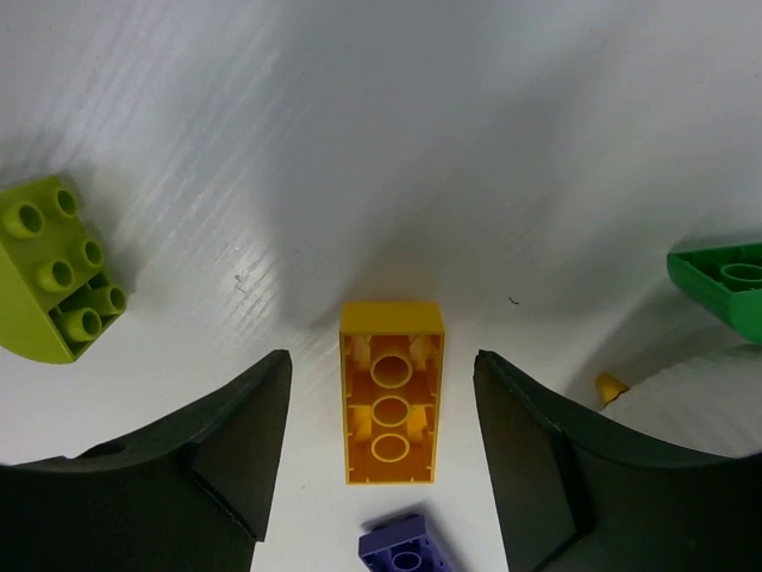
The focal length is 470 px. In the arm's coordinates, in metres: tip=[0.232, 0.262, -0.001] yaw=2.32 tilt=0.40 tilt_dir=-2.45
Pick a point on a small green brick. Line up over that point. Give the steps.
Small green brick: at (60, 298)
Spot straight below the gripper: (380, 359)
Offset right in the picture ~ -0.089 m
Offset up in the picture ~ 0.027 m
Picture right, in the arm's axes = (cos(yaw), sin(yaw)) = (cos(2.32), sin(2.32)) = (-0.681, 0.732)
Picture up, in the arm's axes = (-sin(yaw), cos(yaw)) = (-0.732, -0.681)
Move = offset right * picture right + offset up * picture up = -0.089 * (-0.681, 0.732) + 0.027 * (-0.732, -0.681) = (0.041, -0.084) m
Target = tip + move = (0.232, 0.262) + (0.041, -0.084) = (0.273, 0.178) m
Distance to move = sqrt(0.041**2 + (-0.084)**2) = 0.093 m
Already lined up (within 0.02 m)? 0.093 >= 0.02, so no
